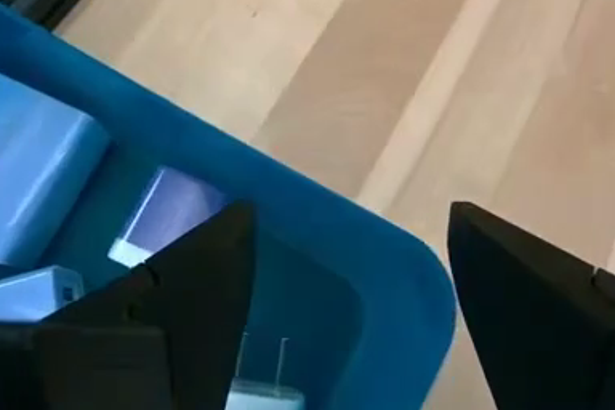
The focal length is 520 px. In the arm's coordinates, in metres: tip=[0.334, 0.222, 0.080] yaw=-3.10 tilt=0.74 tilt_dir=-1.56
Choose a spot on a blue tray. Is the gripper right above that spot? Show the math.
Blue tray: at (353, 295)
Where the gripper would land: (323, 275)
Error right in the picture ≈ 0.011 m
Error up in the picture ≈ -0.006 m
Picture right, in the arm's axes = (cos(yaw), sin(yaw)) = (cos(-3.10), sin(-3.10)) = (-0.999, -0.042)
Picture up, in the arm's axes = (-sin(yaw), cos(yaw)) = (0.042, -0.999)
Move = error right · picture right + error up · picture up = 0.011 · (-0.999, -0.042) + (-0.006) · (0.042, -0.999) = (-0.011, 0.006) m
Goal = tip + move = (0.334, 0.222) + (-0.011, 0.006) = (0.323, 0.228) m
Distance to move = √((-0.011)² + 0.006²) = 0.013 m
Lined up (within 0.02 m)? 0.013 < 0.02, so yes
